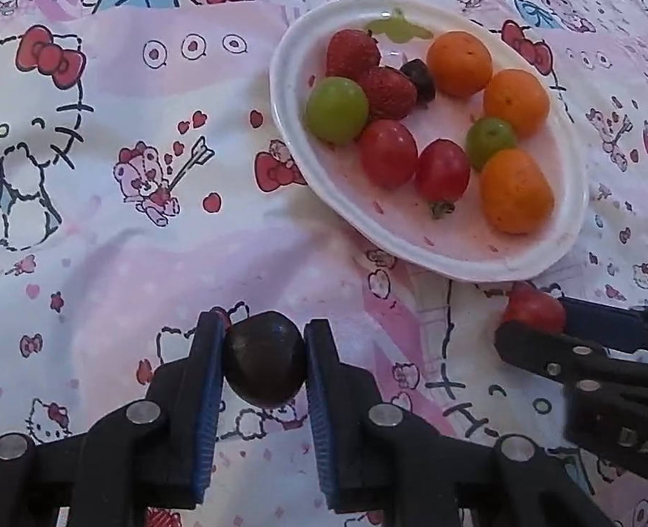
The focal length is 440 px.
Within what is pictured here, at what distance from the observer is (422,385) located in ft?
0.621

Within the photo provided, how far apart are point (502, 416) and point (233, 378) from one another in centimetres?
12.7

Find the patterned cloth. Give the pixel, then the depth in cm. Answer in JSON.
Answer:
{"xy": [10, 261], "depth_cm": 14.4}

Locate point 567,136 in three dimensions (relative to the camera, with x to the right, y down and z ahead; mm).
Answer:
(162, -77, 248)

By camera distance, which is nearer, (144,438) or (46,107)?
(144,438)

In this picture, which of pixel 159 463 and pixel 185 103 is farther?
pixel 185 103

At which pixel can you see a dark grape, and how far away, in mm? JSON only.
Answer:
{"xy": [265, 361], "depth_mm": 111}

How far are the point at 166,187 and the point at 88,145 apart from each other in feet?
0.148

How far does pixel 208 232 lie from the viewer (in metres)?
0.186

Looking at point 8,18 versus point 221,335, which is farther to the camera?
point 8,18

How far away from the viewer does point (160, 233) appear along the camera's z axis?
0.589 feet

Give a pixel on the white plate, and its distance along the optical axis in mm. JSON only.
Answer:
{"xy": [438, 254], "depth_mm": 195}

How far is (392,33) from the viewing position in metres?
0.261

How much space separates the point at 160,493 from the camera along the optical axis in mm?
66

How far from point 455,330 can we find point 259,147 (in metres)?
0.129

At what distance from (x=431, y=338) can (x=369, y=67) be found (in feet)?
0.477

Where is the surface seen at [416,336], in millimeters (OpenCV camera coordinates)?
(42, 33, 194)

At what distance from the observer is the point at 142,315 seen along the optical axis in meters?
0.154

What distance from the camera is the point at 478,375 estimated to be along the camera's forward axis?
192 mm

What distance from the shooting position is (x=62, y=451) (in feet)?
0.222
